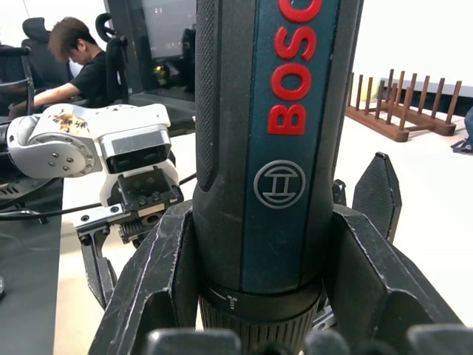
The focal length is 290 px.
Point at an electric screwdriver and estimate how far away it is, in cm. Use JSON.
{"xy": [273, 66], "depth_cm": 5.8}
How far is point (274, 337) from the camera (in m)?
0.080
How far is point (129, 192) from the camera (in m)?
0.204
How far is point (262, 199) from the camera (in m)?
0.064
